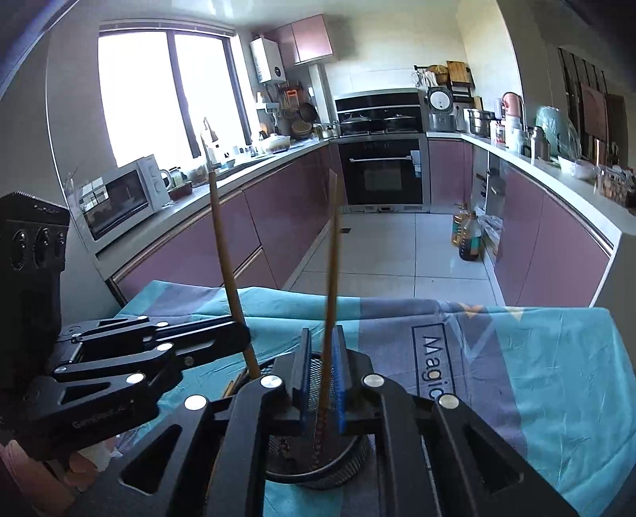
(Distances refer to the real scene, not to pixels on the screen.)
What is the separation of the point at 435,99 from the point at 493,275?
1777 millimetres

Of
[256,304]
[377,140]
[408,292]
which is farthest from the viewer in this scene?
[377,140]

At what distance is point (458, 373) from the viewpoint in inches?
8.25

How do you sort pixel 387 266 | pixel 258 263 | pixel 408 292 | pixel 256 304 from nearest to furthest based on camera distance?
pixel 256 304 < pixel 258 263 < pixel 408 292 < pixel 387 266

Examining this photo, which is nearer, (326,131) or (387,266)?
(387,266)

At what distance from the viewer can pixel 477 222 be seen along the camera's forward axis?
1.363 m

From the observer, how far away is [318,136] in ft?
7.491

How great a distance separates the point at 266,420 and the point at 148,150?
170.4 cm

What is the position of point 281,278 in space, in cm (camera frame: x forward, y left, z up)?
(146.8, 23.5, -2.0)

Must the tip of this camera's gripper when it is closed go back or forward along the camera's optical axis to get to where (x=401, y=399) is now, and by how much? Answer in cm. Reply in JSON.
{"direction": "back", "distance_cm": 5.8}

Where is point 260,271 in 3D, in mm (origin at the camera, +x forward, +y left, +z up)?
(1251, 311, 22)

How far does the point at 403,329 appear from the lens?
271 mm

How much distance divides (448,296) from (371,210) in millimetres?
1351

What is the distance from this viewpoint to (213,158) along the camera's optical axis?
1425mm

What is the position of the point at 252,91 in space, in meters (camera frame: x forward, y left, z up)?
(1.749, 0.634, 1.730)

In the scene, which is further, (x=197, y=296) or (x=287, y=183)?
(x=287, y=183)

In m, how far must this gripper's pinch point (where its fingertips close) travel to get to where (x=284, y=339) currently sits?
0.176

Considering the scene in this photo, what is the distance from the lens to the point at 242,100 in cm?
180.5

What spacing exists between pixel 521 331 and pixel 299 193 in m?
1.625

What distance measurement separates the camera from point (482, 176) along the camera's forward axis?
1.388 metres

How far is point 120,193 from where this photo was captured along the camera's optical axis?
65.0 centimetres

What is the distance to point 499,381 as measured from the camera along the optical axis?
184mm

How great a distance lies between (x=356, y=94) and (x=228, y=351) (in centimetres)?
274.8

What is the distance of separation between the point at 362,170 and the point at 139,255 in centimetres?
204.2

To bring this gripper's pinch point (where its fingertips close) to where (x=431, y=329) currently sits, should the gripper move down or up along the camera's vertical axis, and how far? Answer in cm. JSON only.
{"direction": "down", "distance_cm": 2.6}

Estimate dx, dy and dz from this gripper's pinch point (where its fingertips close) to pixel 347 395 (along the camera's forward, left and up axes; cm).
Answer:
(-5.2, -0.8, -0.5)

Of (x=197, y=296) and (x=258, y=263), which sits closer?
(x=197, y=296)
